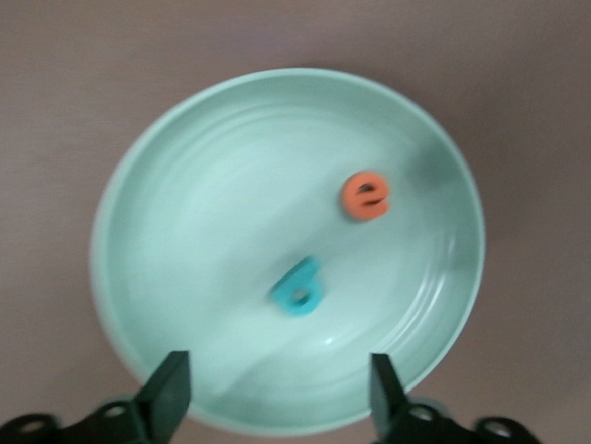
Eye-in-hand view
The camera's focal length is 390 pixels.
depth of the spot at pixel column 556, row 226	24 centimetres
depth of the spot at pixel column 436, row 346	23 centimetres
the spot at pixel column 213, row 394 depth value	22 centimetres
